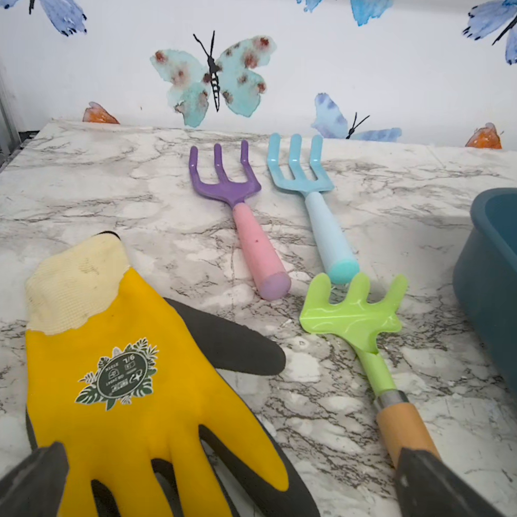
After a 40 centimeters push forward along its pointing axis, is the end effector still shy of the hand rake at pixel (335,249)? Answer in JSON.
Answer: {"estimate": false}
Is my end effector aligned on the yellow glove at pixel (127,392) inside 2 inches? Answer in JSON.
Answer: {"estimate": false}
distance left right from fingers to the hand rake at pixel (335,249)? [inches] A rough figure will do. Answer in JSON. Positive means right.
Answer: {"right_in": 3}
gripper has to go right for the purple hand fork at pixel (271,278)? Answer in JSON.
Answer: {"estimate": true}
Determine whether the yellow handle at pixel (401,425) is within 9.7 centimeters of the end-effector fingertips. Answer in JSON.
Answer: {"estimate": false}
